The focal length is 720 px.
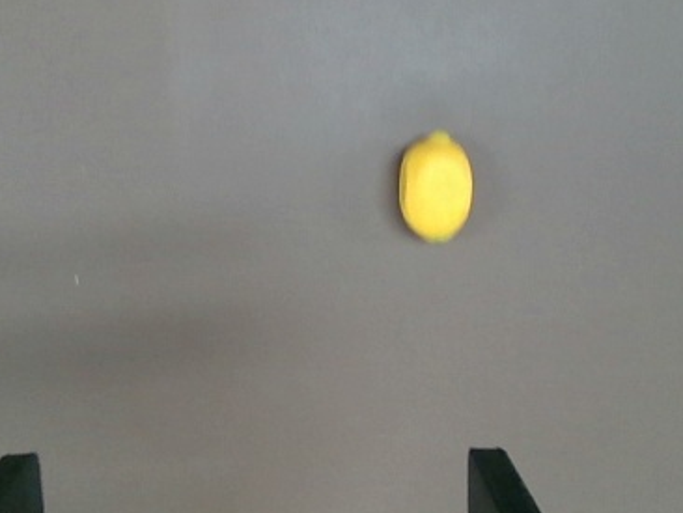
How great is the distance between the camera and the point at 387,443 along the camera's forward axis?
2.248ft

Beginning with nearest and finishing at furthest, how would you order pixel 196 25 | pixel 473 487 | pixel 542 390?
1. pixel 473 487
2. pixel 196 25
3. pixel 542 390

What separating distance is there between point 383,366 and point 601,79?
321mm

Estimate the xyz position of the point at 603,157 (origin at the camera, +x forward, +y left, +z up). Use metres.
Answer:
(0.650, -0.233, 0.089)

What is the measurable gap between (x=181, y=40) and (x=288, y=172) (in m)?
0.146

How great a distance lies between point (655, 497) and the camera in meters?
0.718

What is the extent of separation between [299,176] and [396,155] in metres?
0.087

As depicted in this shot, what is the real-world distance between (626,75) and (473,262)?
212 millimetres

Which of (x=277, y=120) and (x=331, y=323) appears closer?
(x=277, y=120)

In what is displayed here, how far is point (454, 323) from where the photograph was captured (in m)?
0.668

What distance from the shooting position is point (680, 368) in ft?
2.277

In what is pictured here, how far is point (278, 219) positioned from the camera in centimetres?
63.6

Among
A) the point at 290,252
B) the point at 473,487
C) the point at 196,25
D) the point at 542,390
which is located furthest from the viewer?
the point at 542,390

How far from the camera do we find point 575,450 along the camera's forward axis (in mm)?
702

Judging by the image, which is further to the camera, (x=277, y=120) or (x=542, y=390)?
(x=542, y=390)

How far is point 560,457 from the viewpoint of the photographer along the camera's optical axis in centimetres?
70.2

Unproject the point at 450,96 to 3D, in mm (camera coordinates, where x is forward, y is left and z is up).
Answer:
(627, -95, 140)

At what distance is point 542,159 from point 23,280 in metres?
0.472

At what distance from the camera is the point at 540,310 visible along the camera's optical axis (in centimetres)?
67.2

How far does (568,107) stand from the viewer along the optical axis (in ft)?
2.092

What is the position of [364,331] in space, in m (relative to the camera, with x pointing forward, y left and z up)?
(0.663, -0.020, -0.066)

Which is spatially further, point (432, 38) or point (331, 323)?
point (331, 323)

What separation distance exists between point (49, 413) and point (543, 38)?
0.553m
